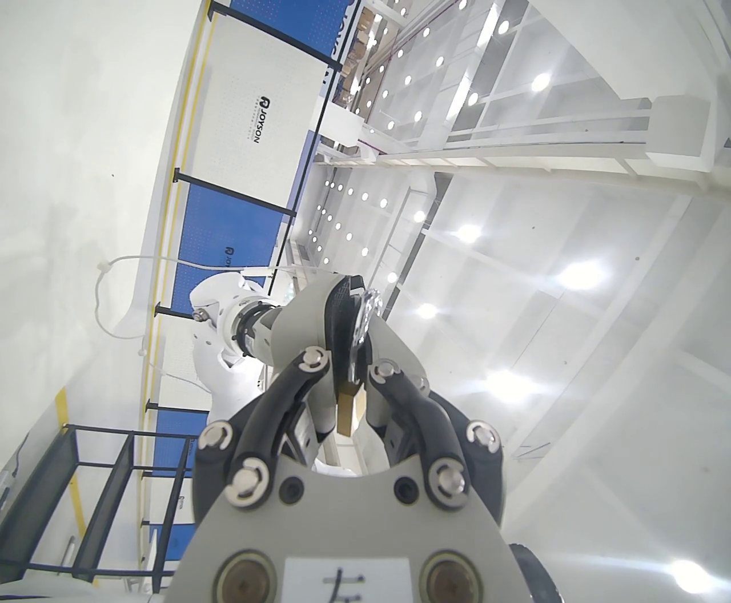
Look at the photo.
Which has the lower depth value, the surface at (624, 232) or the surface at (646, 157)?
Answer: the surface at (646, 157)
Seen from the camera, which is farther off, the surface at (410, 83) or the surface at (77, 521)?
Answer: the surface at (410, 83)
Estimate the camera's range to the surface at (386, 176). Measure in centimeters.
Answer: around 862 cm
